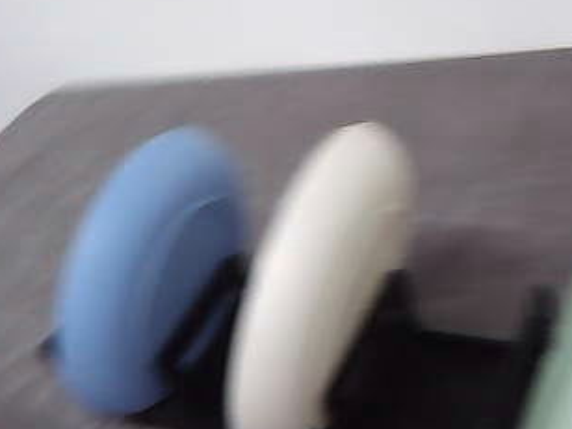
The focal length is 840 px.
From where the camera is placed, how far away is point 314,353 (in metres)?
0.424

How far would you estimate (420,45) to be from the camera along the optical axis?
0.857m

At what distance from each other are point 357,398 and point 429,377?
0.204 feet

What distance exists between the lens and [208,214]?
53.4 cm

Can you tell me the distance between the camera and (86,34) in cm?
107.2

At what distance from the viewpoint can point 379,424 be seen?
0.513m

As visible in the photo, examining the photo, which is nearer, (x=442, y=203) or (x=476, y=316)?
(x=476, y=316)

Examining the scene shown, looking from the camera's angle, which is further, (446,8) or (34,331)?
(446,8)

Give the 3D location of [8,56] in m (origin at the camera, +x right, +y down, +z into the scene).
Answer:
(-0.380, -0.215, 1.172)

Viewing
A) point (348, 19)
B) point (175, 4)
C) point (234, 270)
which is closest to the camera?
point (234, 270)

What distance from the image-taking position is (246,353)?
407mm

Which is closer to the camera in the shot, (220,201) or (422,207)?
(220,201)

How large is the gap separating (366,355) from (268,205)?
0.283 metres

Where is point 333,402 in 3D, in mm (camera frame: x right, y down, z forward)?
(26, 104, 461)

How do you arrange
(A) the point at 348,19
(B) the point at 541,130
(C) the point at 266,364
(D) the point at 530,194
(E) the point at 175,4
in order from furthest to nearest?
(E) the point at 175,4
(A) the point at 348,19
(B) the point at 541,130
(D) the point at 530,194
(C) the point at 266,364

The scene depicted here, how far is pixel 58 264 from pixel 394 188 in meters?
0.450

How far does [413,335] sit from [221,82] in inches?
20.57

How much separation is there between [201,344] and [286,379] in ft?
0.509

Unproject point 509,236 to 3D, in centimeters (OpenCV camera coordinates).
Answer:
(16.3, 1.6, 61.3)

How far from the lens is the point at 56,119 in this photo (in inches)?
42.36

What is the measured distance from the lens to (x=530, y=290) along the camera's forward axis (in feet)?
1.852

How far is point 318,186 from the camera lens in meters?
0.412

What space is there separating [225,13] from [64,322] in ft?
1.816
